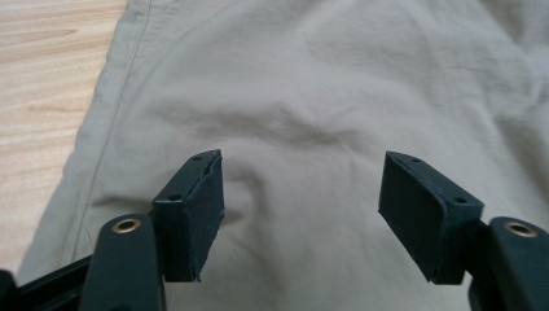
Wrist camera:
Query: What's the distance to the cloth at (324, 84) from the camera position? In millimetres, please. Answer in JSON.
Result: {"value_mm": 174}
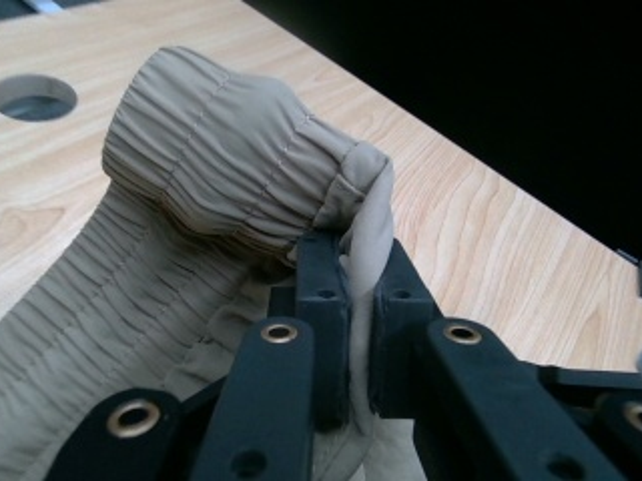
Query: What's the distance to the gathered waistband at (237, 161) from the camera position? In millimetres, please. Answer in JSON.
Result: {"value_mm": 107}
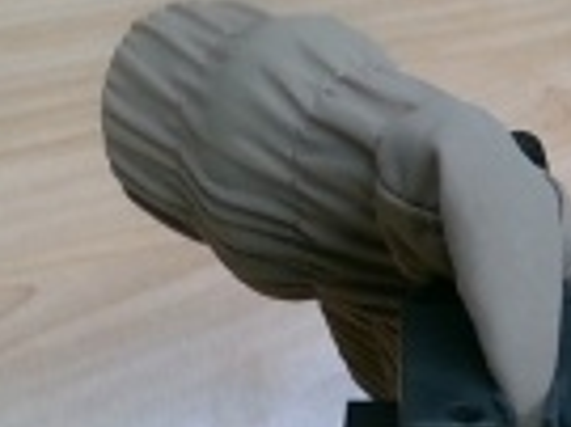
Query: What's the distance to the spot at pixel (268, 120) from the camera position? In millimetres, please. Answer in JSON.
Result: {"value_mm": 113}
